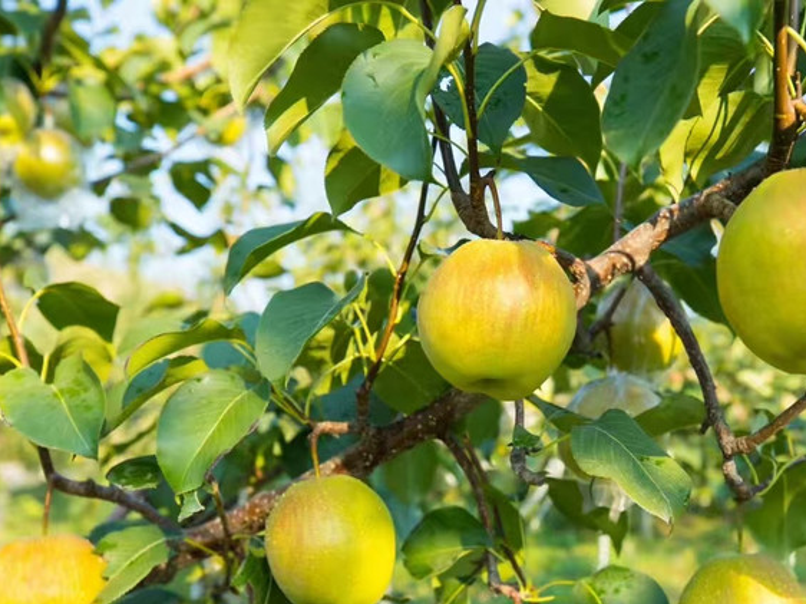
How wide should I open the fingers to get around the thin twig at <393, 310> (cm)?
Something like 0.5 cm.
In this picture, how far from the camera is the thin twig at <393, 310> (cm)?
Roughly 66.9 cm.
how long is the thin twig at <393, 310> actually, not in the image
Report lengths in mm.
Around 130 mm long.
